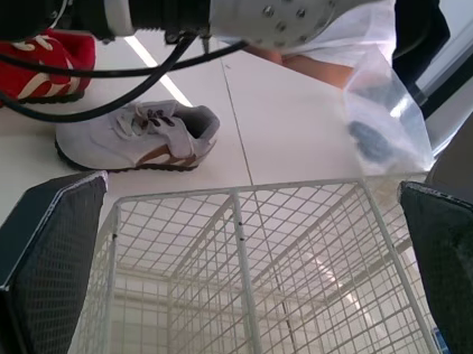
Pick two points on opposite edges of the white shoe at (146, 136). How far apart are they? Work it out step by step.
True size ≈ 15.1 cm
Opposite edges: (56, 136), (215, 136)
Apparent size = 215 - 56 = 159 px
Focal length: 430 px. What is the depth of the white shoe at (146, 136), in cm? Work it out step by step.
Distance = focal length · true size / apparent size = 430 · 15.1 / 159 = 40.8 cm
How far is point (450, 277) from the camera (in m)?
0.079
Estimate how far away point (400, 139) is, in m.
0.656
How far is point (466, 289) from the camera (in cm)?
7.3
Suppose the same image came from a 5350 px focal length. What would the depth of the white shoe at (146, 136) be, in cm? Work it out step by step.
Distance = focal length · true size / apparent size = 5350 · 15.1 / 159 = 508.1 cm
